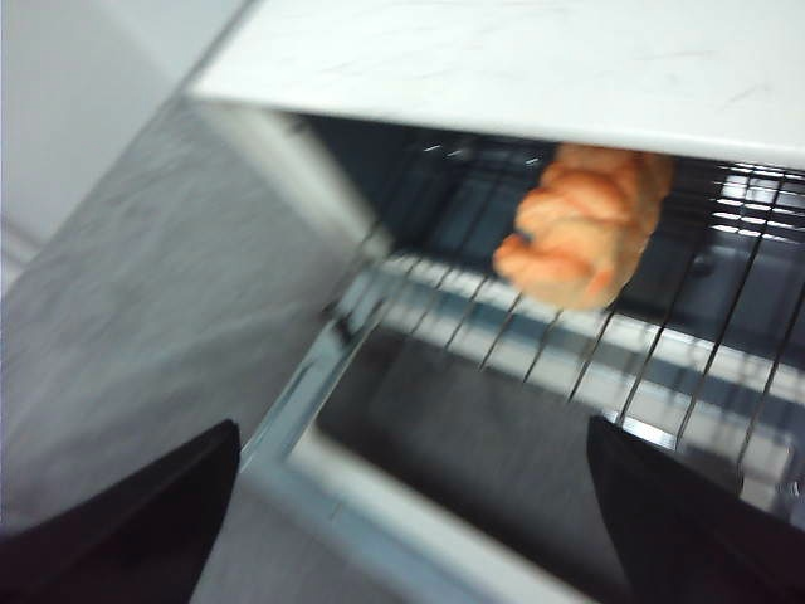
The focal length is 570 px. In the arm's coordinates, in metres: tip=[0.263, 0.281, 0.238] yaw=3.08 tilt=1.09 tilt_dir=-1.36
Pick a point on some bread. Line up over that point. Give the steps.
Bread: at (585, 240)
Spot straight below the gripper: (610, 600)
Gap right in the image: about 0.037 m (measured parallel to the ground, though from here the point appears left of the landing spot)
Gap up in the image: about 0.112 m
Image right, in the arm's axes = (cos(yaw), sin(yaw)) = (cos(3.08), sin(3.08)) = (-0.998, 0.062)
Image up, in the arm's axes = (-sin(yaw), cos(yaw)) = (-0.062, -0.998)
Move = gap right * image right + gap up * image up = 0.037 * (-0.998, 0.062) + 0.112 * (-0.062, -0.998) = (-0.044, -0.109) m
Target = tip + move = (0.263, 0.281) + (-0.044, -0.109) = (0.219, 0.172) m
Length of the move = sqrt((-0.044)^2 + (-0.109)^2) = 0.118 m
Lined up to begin with (within 0.02 m)? 0.118 >= 0.02, so no
